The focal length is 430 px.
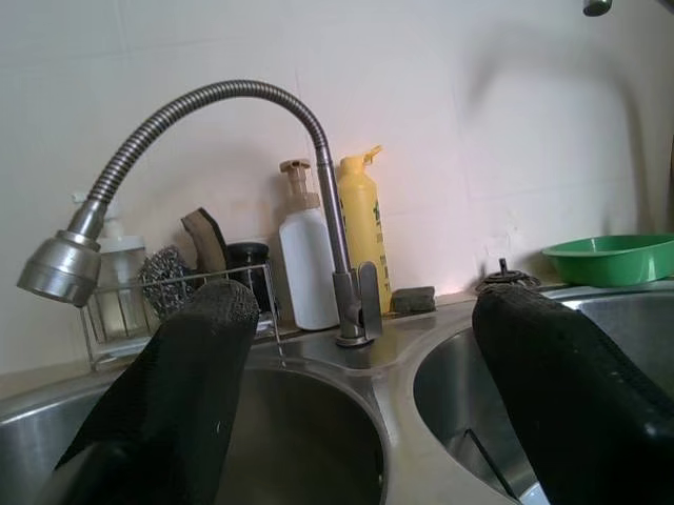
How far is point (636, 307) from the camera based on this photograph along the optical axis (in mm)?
445

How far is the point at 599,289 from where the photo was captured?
47.4 centimetres

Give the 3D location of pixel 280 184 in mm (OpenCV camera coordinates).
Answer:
(-73, -82, 526)

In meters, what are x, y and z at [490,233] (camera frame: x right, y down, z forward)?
(0.197, -0.024, 0.562)

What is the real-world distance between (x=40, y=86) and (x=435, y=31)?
0.478 metres

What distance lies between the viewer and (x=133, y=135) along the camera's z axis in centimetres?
30.8

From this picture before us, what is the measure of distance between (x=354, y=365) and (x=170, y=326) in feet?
1.079

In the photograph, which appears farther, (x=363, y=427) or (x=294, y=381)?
(x=294, y=381)

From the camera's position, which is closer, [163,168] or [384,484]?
[384,484]

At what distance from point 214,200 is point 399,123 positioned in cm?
24.8

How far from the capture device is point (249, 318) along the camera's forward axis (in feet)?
0.307

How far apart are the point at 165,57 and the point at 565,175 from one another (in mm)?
526

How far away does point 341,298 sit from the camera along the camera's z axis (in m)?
0.426

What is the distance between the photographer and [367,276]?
1.276ft

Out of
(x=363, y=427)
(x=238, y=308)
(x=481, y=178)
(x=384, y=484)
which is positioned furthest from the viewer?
(x=481, y=178)

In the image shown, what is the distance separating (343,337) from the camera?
43.7cm

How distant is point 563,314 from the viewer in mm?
75

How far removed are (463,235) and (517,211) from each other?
7.9 cm

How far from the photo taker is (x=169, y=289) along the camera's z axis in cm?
45.3

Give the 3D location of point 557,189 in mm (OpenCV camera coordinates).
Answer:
(289, -82, 568)

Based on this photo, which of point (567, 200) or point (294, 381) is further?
point (567, 200)

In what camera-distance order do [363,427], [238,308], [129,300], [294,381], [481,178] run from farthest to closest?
[481,178] → [129,300] → [294,381] → [363,427] → [238,308]

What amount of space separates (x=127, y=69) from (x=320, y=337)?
0.386 m
